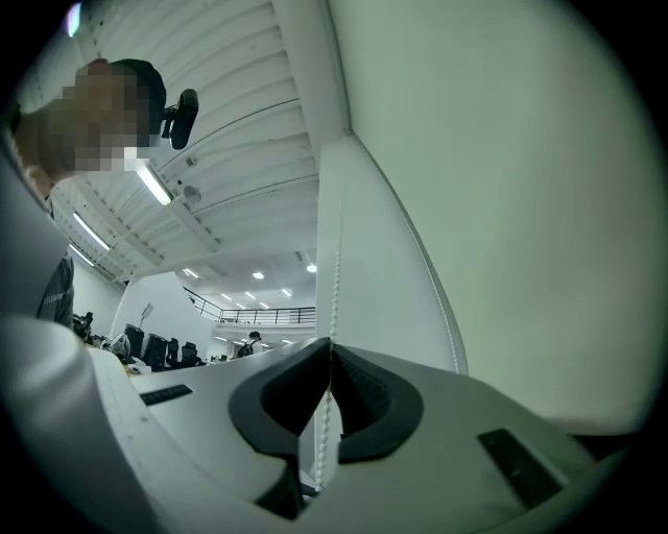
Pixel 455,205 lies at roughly 15.1 centimetres from the camera.
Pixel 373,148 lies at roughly 46.0 centimetres from the camera.
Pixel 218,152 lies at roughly 105.3 centimetres from the camera.
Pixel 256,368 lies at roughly 6.3 centimetres from the camera.
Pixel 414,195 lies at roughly 26.0 centimetres from the camera.
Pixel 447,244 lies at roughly 18.6 centimetres from the camera.
